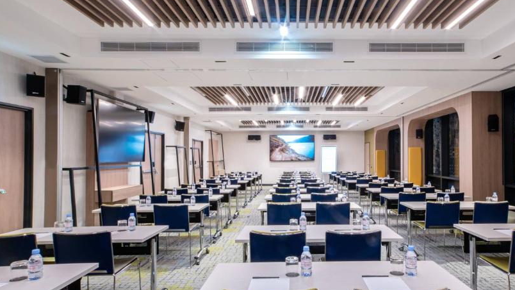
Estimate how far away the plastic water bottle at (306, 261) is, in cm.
229.5
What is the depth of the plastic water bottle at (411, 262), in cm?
228.7
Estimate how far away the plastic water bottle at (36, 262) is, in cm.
221.6
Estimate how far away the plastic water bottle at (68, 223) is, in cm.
385.0
